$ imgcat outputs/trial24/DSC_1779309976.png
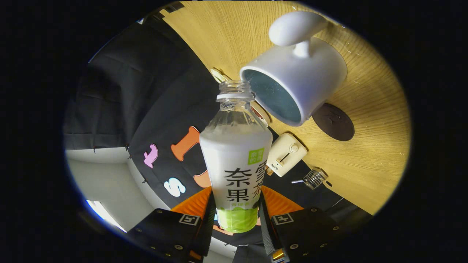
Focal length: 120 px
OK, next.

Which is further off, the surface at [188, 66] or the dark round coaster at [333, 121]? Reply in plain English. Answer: Ranking the surface at [188, 66] and the dark round coaster at [333, 121] by depth, the farther comes out as the surface at [188, 66].
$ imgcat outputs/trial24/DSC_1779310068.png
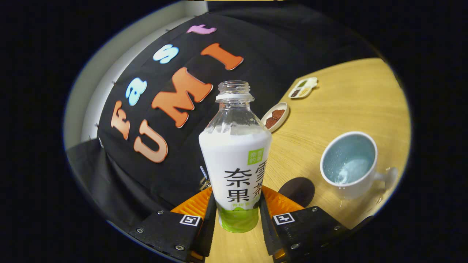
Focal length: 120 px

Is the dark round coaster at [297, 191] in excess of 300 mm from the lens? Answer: no
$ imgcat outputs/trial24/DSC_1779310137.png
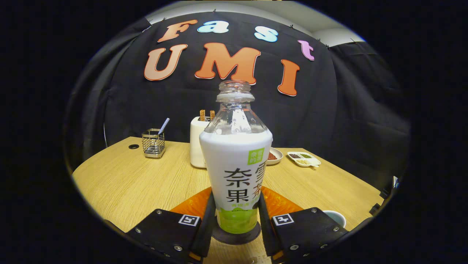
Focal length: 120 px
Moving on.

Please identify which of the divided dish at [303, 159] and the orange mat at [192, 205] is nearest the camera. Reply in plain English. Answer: Comparing the divided dish at [303, 159] and the orange mat at [192, 205], the smaller distance from the camera belongs to the orange mat.
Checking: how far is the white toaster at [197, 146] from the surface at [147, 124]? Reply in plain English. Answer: The actual distance between the white toaster at [197, 146] and the surface at [147, 124] is close to 469 mm.
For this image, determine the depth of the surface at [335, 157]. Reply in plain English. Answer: The camera is separated from the surface at [335, 157] by 829 mm.
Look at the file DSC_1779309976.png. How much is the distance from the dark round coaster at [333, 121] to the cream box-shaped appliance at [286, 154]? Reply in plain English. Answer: The actual distance between the dark round coaster at [333, 121] and the cream box-shaped appliance at [286, 154] is close to 233 mm.
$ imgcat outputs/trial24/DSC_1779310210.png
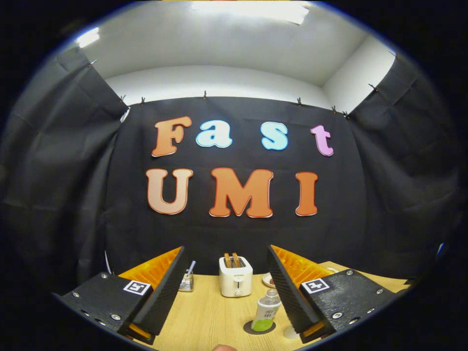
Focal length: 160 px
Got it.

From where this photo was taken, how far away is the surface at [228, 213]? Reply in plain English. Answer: The estimated depth of the surface at [228, 213] from the camera is 786 mm.
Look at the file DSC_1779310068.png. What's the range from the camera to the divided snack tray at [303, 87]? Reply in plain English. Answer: From the look of it, the divided snack tray at [303, 87] is 453 mm from the camera.
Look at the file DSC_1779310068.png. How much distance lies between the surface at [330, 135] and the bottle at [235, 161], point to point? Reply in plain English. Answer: As the crow flies, the surface at [330, 135] to the bottle at [235, 161] is 289 mm.
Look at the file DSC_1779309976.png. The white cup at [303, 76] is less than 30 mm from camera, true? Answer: no
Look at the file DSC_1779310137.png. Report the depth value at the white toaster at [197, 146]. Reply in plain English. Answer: Seen from the camera, the white toaster at [197, 146] lies at a depth of 323 mm.
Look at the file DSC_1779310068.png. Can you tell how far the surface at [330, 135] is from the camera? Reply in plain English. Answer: The surface at [330, 135] sits 237 mm from the camera.
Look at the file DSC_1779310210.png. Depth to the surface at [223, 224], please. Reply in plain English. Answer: The range from the camera to the surface at [223, 224] is 769 mm.
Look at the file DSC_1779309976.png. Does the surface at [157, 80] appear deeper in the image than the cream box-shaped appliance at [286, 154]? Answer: yes
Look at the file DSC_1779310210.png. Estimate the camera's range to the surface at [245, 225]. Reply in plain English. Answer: The camera is separated from the surface at [245, 225] by 777 mm.
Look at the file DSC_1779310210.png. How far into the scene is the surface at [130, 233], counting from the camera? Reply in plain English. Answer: From where the picture was taken, the surface at [130, 233] is about 700 mm away.
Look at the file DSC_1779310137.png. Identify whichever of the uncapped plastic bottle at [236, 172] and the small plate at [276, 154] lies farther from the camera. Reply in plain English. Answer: When the uncapped plastic bottle at [236, 172] and the small plate at [276, 154] are compared by camera distance, the farther is the small plate.
